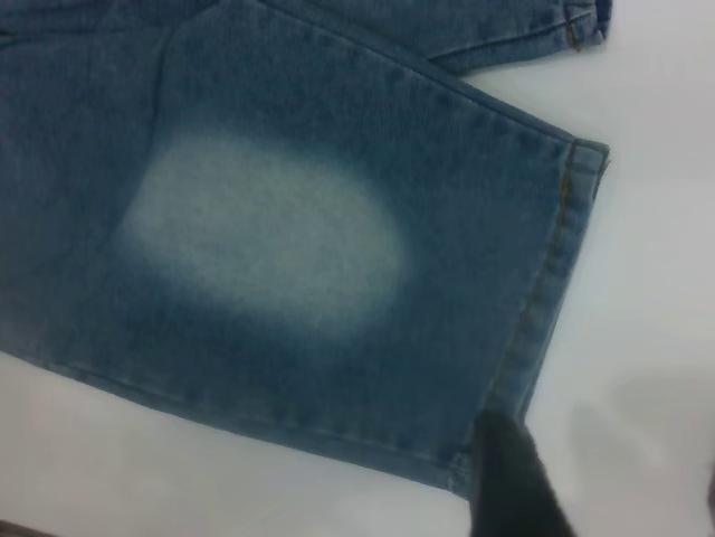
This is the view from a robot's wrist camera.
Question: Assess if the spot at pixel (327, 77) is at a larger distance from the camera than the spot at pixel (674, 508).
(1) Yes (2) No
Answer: 1

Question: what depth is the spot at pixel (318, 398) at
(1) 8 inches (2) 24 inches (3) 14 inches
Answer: 3

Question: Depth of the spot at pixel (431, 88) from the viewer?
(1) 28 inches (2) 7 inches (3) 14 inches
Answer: 3

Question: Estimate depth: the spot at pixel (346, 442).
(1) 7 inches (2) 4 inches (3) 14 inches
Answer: 3

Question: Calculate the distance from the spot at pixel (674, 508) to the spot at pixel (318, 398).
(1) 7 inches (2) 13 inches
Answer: 1

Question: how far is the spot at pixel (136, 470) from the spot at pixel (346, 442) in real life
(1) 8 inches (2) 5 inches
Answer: 2

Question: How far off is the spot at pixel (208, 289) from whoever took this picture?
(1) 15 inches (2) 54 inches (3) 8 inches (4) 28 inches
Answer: 1

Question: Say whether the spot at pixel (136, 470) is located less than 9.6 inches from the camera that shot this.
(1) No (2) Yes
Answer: 1

